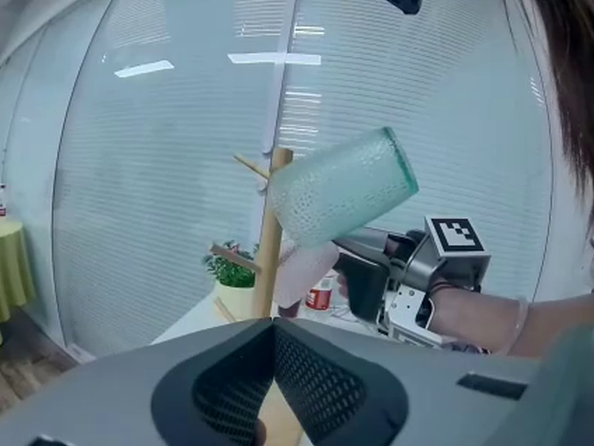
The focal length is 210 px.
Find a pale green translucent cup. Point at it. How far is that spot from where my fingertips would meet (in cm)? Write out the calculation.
Where the fingertips would meet: pixel (292, 307), depth ≈ 11.0 cm
Pale green translucent cup: pixel (331, 191), depth ≈ 14.6 cm
Ahead = object depth - fingertip depth = 14.6 - 11.0 = 3.6 cm
Right of the fingertips ≈ 3.0 cm
Down from the fingertips ≈ -6.6 cm
Straight-line distance = √(ahead² + right² + down²) = √(3.6² + 3.0² + (-6.6)²) = 8.1 cm
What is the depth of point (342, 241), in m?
0.255
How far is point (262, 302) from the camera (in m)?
0.210
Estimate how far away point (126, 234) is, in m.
0.702
